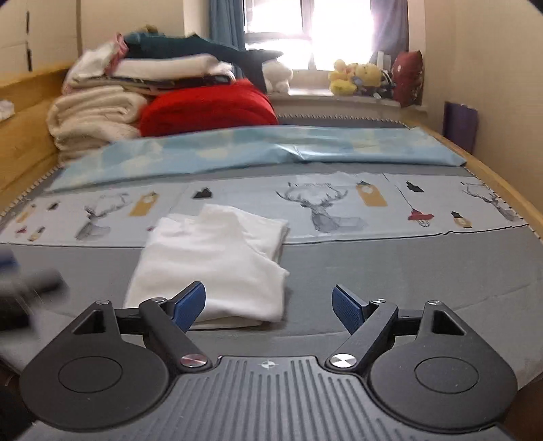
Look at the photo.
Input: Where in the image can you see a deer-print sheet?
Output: 322,207
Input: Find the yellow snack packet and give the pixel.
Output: This image doesn't seem to have a yellow snack packet in it.
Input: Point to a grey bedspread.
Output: 407,271
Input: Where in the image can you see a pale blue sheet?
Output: 258,146
